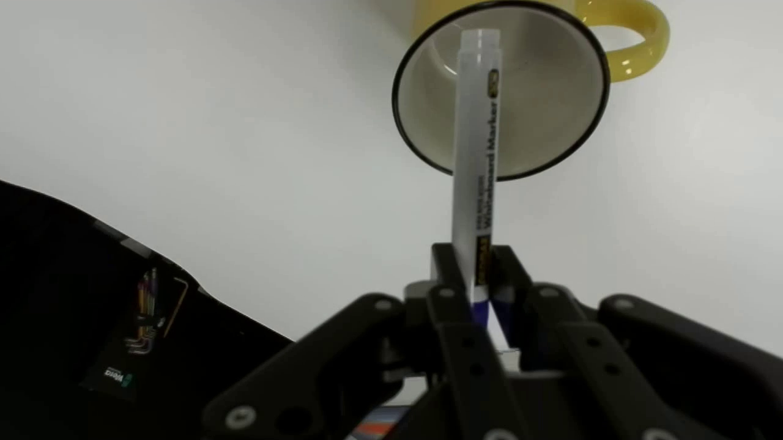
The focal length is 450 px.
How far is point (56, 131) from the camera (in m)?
0.37
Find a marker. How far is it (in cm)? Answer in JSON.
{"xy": [477, 153], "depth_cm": 15.0}
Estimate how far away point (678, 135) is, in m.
0.31
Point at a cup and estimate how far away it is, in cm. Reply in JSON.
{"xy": [550, 116], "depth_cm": 24.0}
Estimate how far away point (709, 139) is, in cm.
31.0
